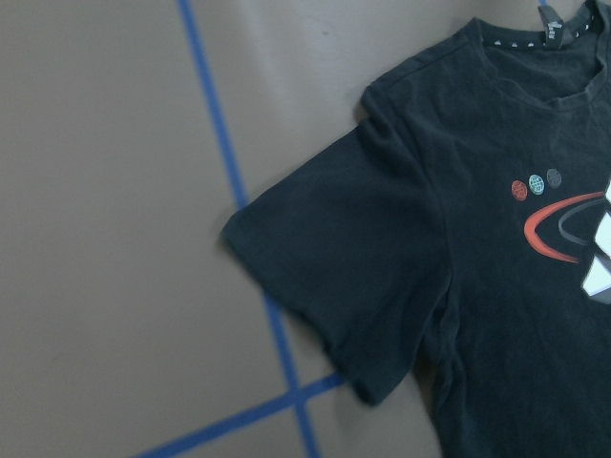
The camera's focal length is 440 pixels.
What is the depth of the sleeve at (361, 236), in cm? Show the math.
Physical span ≈ 15.8 cm
Endpoints: (300, 167), (430, 314)
Span in the image = sqrt((430 - 300)^2 + (314 - 167)^2) = 196 px
Depth = focal length * physical span / span in the image = 440 * 15.8 / 196 = 35.5 cm
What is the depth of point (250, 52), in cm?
38.4
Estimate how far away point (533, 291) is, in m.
0.387
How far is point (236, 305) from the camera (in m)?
0.329
